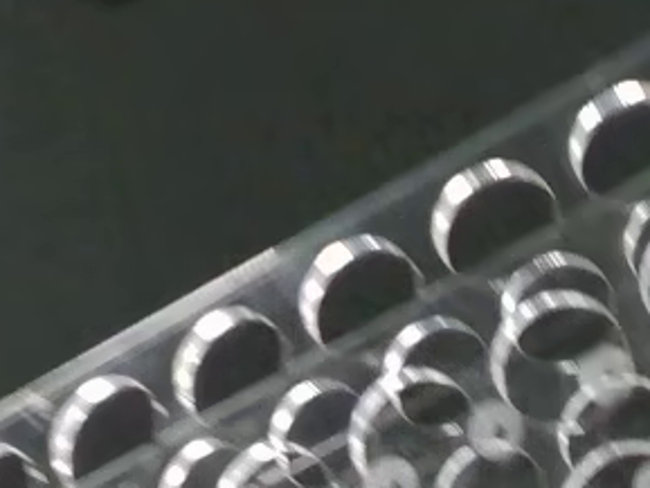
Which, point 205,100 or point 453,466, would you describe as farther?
point 205,100

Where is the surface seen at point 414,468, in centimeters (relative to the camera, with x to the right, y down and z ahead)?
(1.8, 4.4, 26.9)

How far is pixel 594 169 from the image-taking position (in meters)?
0.283

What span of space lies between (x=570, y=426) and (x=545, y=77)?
0.082 metres

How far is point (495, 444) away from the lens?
0.264 metres

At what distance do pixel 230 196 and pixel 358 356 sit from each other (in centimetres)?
6.1

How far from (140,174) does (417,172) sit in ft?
0.263

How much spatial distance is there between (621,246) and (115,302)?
0.400ft

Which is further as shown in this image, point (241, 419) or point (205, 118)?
point (205, 118)

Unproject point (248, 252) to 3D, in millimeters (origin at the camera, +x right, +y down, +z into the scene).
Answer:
(-17, 2, 315)

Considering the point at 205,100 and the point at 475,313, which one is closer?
the point at 475,313

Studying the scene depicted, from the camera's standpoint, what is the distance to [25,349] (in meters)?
0.331

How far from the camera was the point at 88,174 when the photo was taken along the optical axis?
1.135 feet

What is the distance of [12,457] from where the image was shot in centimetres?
31.5

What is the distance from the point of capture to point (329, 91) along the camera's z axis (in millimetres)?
324

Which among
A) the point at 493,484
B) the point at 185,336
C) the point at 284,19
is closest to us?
the point at 493,484

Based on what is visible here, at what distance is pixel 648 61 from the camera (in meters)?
0.284

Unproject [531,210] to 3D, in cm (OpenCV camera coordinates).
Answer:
(4.3, -0.7, 28.5)

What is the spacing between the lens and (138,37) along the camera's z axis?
35.8cm

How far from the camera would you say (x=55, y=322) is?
33.1cm

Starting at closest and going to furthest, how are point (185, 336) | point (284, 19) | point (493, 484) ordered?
point (493, 484), point (185, 336), point (284, 19)

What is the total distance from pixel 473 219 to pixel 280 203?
50 mm

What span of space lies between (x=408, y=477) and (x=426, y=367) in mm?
22
